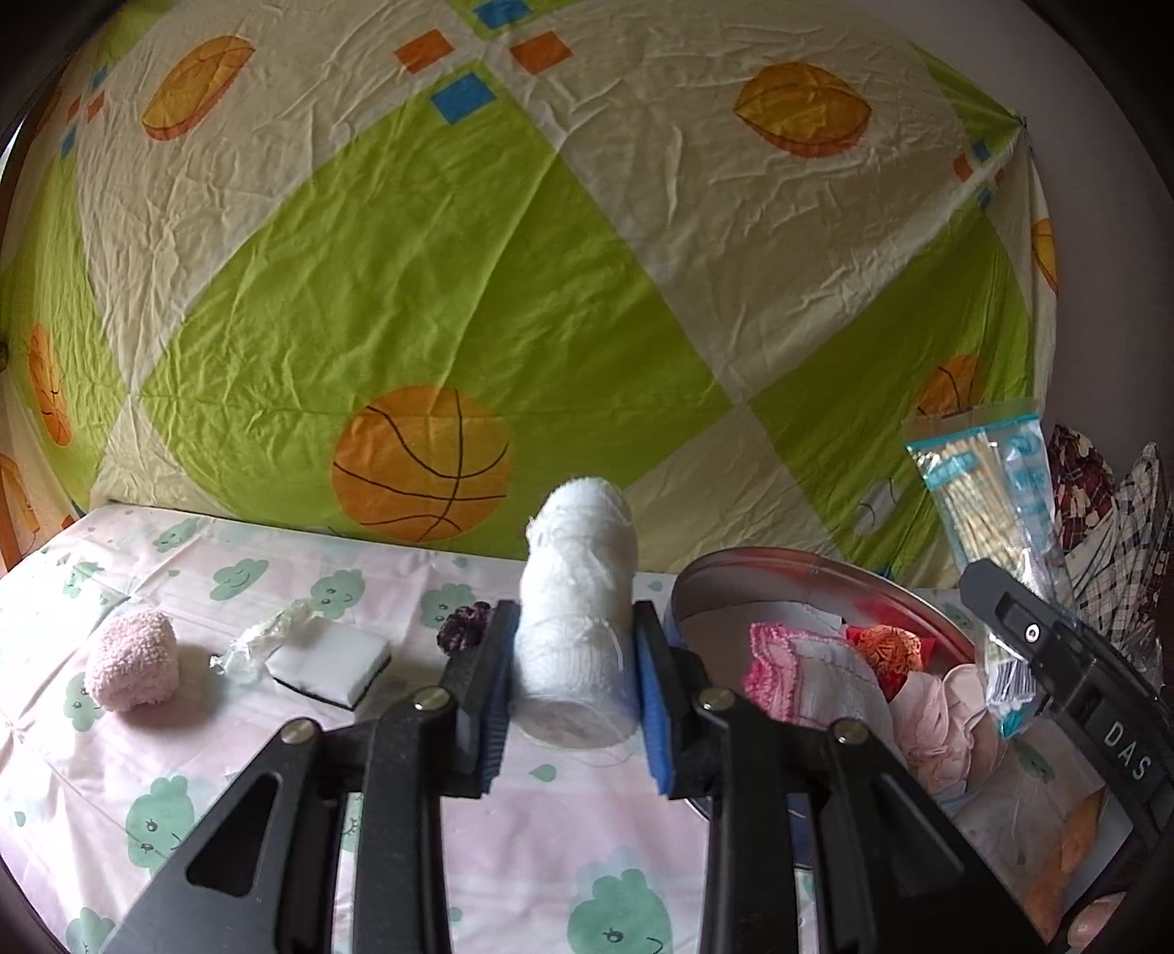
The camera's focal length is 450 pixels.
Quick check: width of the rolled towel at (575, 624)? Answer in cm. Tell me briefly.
Around 2.7 cm, I'd say.

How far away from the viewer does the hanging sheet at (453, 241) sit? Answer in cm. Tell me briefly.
Maybe 26.5 cm.

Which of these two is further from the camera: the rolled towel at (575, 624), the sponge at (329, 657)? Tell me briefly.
The sponge is further away.

